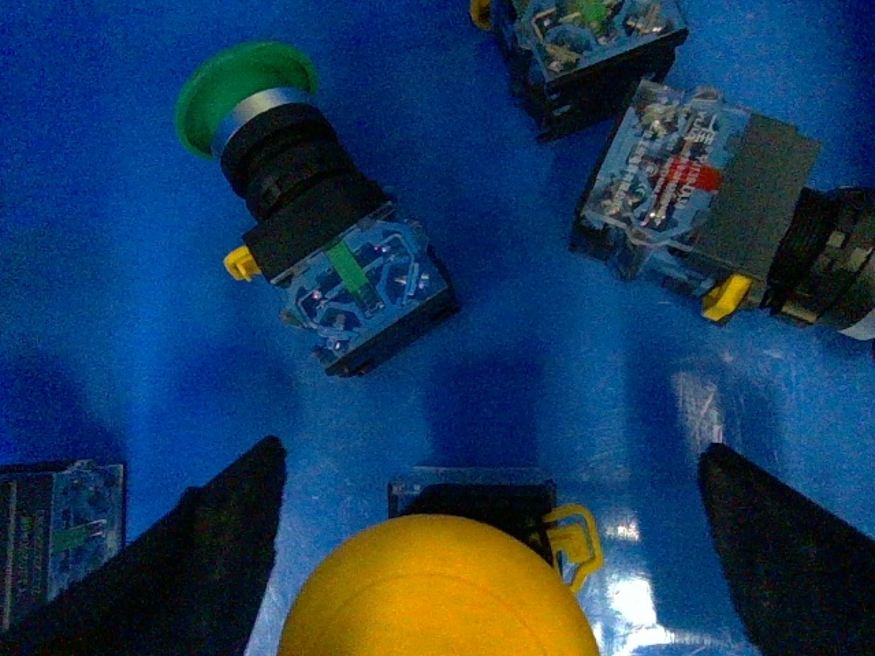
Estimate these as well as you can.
Wrist camera view: which way, up or down, to aim the gripper at the green button at (248, 104)?
Up

The green button at (248, 104) on the left side of the tool?
Yes

Going 2 cm along the direction the fingers point: short of the green button at (248, 104) still?
Yes

